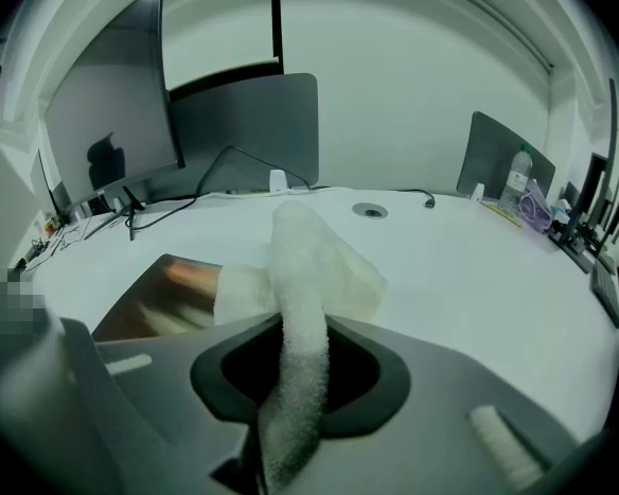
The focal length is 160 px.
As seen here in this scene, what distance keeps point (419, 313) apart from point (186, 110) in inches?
19.03

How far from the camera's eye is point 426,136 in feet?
1.255

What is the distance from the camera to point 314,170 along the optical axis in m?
0.298

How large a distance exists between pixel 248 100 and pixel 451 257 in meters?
0.407

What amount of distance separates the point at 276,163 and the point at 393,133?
1.290 ft

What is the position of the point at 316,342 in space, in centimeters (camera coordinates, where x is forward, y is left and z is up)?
(8.3, -0.4, -5.4)

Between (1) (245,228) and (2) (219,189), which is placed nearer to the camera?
(1) (245,228)

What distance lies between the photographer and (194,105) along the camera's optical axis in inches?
7.94

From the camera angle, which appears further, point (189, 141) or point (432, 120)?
point (432, 120)

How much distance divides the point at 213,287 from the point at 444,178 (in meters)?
0.744

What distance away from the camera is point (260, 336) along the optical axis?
7.3 cm

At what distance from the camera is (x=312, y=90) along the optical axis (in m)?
0.206

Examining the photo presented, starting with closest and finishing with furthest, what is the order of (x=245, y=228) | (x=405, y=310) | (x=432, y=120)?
1. (x=405, y=310)
2. (x=245, y=228)
3. (x=432, y=120)

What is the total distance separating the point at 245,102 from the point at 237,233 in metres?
0.242

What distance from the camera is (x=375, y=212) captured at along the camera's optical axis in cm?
25.4

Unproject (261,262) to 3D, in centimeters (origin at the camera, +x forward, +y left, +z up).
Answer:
(17.0, 5.2, -1.6)

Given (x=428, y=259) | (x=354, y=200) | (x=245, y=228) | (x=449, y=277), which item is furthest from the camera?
(x=354, y=200)

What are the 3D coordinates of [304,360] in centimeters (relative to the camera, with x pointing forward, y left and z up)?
(7.7, 0.3, -6.2)

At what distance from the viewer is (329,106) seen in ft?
1.181

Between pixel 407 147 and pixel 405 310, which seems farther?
pixel 407 147

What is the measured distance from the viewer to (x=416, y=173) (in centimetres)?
46.5

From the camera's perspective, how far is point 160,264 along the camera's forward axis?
155 mm

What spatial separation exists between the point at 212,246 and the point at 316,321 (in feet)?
0.570
